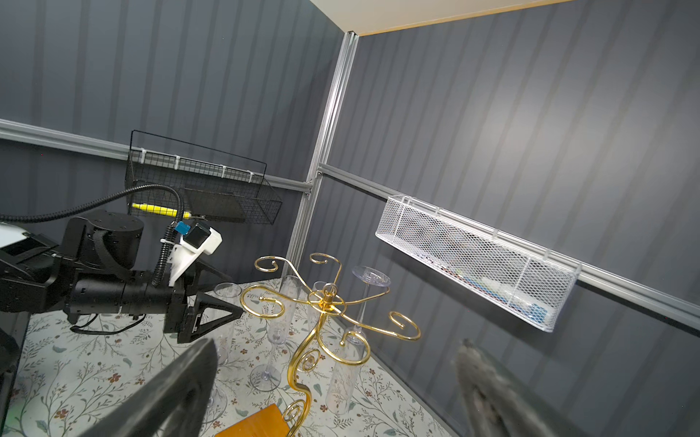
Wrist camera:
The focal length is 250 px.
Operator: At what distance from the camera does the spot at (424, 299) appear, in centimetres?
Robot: The camera is 69.4 centimetres from the spot at (424, 299).
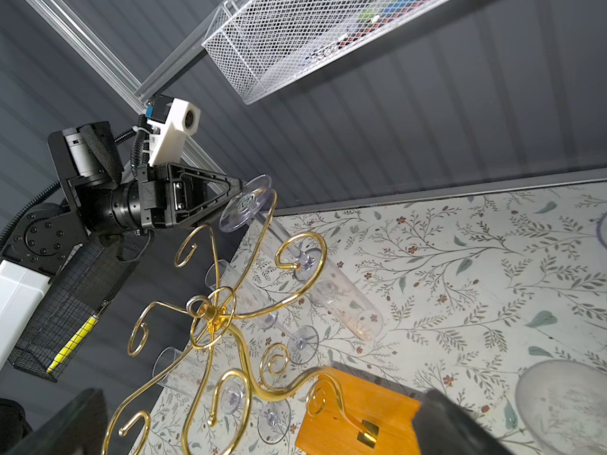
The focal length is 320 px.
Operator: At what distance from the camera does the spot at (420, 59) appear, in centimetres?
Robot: The camera is 49.4 centimetres from the spot at (420, 59).
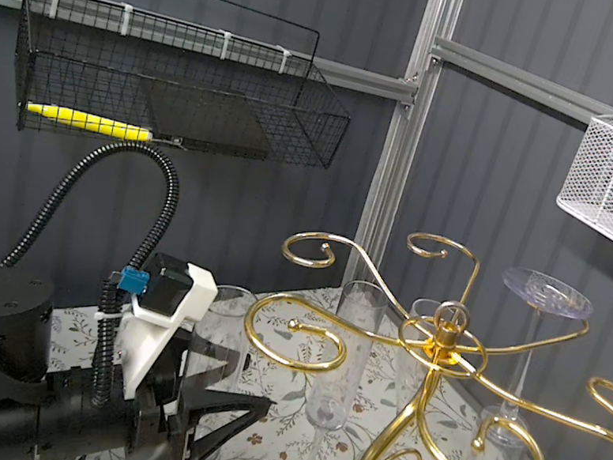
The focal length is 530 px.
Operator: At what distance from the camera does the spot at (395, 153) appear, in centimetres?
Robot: The camera is 100.3 centimetres from the spot at (395, 153).
